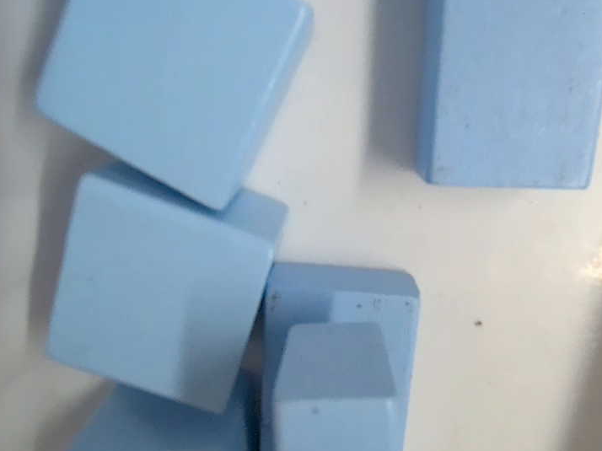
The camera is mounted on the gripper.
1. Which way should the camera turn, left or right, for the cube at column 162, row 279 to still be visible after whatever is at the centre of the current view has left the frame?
left
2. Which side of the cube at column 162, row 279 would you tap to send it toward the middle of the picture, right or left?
left
